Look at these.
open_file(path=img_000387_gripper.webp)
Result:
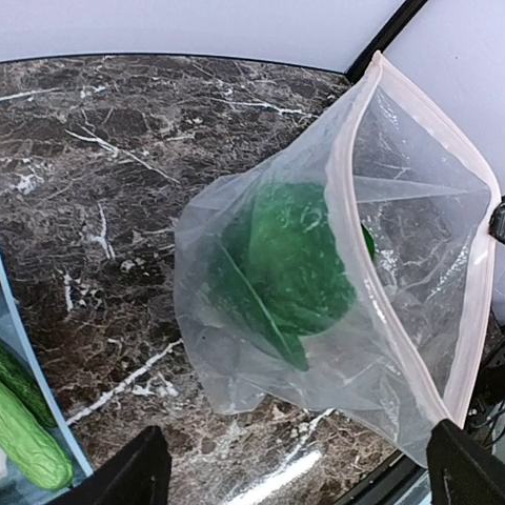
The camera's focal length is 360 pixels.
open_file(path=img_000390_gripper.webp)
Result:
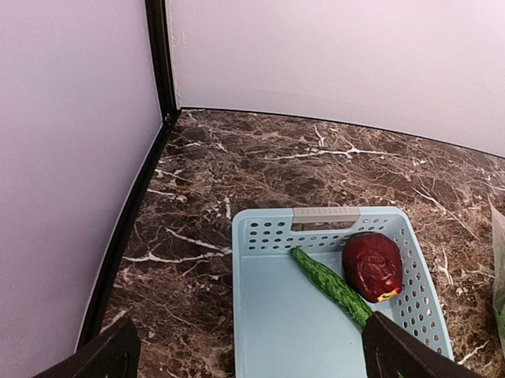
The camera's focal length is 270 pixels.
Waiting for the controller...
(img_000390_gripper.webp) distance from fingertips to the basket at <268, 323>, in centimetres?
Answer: 21.0
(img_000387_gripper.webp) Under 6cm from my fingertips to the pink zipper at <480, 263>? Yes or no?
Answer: No
